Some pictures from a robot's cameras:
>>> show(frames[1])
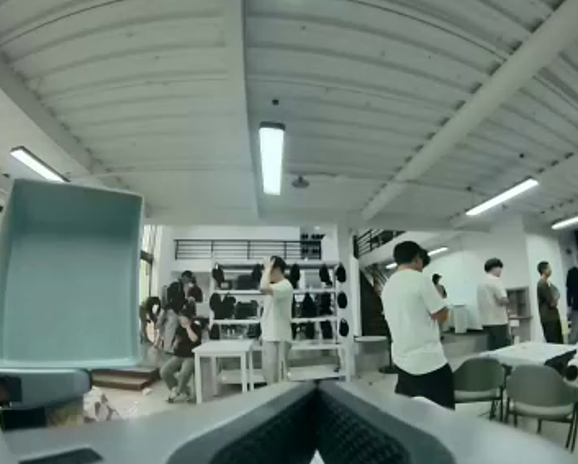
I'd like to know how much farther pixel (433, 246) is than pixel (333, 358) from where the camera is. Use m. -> ~1.48 meters.
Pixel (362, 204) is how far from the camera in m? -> ~4.44 meters.
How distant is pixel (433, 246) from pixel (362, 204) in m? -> ~2.72 meters.
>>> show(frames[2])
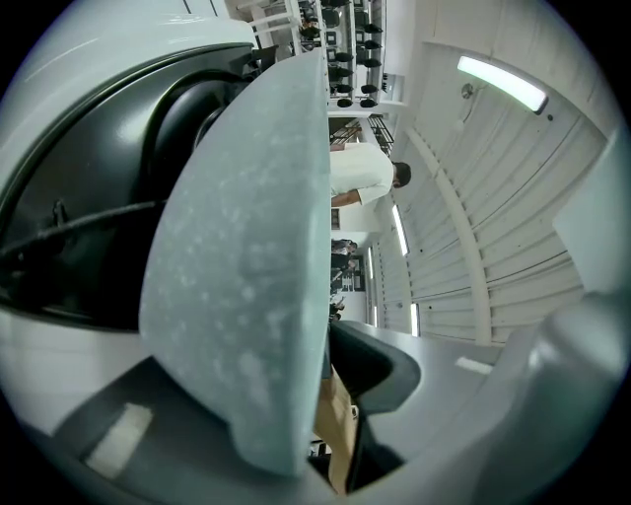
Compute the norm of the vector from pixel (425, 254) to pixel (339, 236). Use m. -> ~3.32 meters.
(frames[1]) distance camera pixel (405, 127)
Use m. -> ~2.34 meters.
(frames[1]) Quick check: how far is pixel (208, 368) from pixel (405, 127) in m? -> ~3.98 meters.
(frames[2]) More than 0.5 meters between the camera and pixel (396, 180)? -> Yep.
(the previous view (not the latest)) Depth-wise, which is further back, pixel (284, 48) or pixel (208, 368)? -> Pixel (208, 368).
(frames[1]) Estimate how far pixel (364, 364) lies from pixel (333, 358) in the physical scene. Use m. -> ~0.59 meters.
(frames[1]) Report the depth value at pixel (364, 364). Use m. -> ~3.91 meters.
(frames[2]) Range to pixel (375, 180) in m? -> ~0.93 meters.
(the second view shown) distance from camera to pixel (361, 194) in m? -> ~0.98 meters.
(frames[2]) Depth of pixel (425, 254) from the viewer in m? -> ~2.70 meters.
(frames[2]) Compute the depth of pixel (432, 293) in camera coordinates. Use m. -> ~2.39 meters.
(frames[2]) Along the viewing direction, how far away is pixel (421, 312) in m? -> ~2.68 meters.
